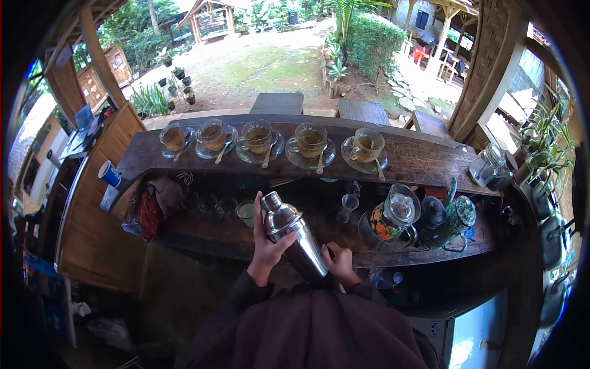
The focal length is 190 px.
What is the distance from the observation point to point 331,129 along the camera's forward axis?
1.792 feet

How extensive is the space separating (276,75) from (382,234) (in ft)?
12.962

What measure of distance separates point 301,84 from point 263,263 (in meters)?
3.419

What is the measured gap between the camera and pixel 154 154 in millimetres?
542

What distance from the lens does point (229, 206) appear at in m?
0.579

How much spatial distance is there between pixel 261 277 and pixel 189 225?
13.23 inches

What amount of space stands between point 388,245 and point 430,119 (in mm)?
1130

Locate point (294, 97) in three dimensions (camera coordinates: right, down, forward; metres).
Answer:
(-0.020, -0.586, 1.103)

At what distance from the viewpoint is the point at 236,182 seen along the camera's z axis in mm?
641

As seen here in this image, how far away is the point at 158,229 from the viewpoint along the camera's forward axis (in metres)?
0.524

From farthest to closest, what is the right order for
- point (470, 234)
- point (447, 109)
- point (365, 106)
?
1. point (447, 109)
2. point (365, 106)
3. point (470, 234)

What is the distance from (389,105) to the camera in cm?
242.8

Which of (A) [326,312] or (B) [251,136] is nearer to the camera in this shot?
(A) [326,312]

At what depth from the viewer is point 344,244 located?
529mm

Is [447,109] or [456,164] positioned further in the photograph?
[447,109]

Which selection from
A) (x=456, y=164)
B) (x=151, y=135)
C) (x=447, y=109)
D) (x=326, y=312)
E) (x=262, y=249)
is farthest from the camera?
(x=447, y=109)

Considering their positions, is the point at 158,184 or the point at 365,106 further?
the point at 365,106

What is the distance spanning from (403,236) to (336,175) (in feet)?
0.983

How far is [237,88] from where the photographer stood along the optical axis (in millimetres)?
3131

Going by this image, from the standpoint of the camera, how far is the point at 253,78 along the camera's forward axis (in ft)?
10.880

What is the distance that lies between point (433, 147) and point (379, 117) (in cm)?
56.7

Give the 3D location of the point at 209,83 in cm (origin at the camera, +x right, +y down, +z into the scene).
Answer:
(-195.8, -236.2, 338.5)

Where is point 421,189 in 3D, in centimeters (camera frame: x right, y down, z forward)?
(48.6, 0.1, 63.2)
